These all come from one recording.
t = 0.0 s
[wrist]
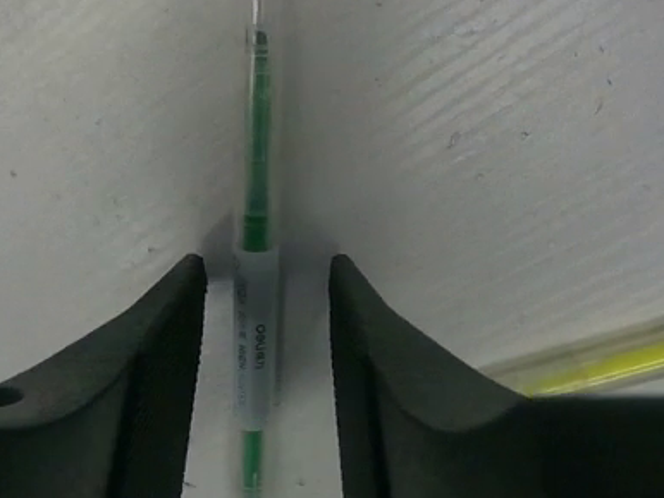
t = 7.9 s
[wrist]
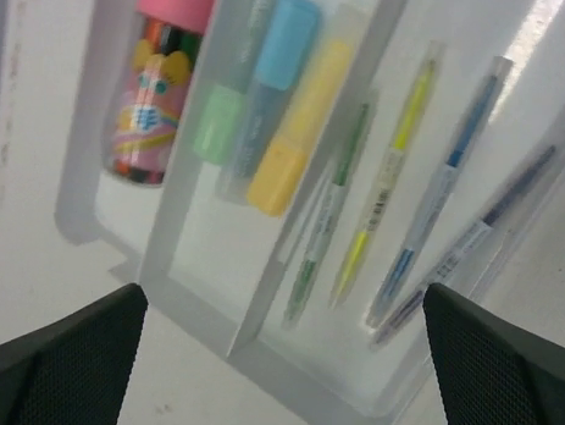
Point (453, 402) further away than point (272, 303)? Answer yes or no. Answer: no
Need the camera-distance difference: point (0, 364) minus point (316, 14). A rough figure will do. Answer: -159mm
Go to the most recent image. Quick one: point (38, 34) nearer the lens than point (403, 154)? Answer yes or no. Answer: no
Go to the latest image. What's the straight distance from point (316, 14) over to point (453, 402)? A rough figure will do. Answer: 198mm
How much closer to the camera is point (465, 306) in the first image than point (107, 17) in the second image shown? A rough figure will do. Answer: 139mm
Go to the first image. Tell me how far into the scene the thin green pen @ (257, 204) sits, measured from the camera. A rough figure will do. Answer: 141mm
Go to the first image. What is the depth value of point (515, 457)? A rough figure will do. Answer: 43mm
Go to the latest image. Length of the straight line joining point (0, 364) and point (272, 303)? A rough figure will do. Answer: 226mm
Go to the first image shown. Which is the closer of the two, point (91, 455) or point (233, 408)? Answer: point (91, 455)
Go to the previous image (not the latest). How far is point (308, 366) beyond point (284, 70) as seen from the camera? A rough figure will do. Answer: 33mm
